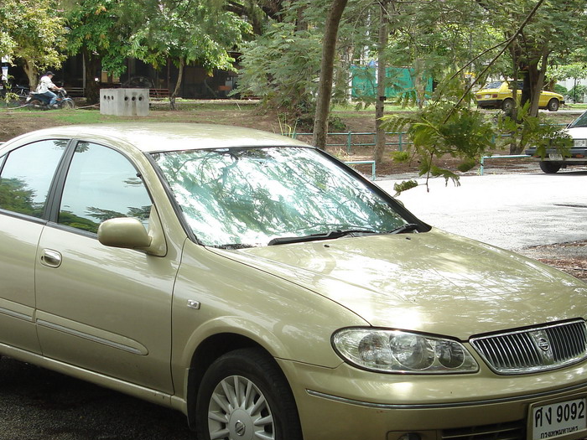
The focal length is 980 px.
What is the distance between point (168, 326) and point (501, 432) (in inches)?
61.6

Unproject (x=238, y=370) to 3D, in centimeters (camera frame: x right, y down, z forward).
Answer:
(-24, 65, 423)

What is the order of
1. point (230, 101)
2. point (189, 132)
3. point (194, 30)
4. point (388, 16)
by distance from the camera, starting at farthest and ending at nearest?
point (230, 101)
point (194, 30)
point (388, 16)
point (189, 132)

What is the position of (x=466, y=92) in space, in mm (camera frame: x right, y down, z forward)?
(1159, -854, 6648)

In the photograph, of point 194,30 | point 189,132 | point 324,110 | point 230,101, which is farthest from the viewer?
point 230,101

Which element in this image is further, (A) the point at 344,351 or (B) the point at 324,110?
(B) the point at 324,110

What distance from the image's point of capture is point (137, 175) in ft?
16.7

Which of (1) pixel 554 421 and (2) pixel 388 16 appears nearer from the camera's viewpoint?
(1) pixel 554 421

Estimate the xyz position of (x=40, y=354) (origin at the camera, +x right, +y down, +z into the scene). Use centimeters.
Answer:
(-139, 74, 535)

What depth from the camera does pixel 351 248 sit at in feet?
15.6

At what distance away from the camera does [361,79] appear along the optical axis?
24.8 meters

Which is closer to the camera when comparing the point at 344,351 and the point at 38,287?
the point at 344,351

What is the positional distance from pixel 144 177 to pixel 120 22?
97.6ft

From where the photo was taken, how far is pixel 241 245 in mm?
4692

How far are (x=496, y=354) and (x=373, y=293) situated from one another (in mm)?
557

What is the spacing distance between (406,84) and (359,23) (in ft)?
6.97

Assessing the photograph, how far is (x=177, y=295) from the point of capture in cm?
451

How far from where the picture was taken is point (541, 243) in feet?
40.9

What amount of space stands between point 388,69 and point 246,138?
1969cm

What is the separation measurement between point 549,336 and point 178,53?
38.5 meters

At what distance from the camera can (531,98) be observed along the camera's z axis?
29632 millimetres

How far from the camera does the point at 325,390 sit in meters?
3.92

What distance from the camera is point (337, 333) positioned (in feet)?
13.0
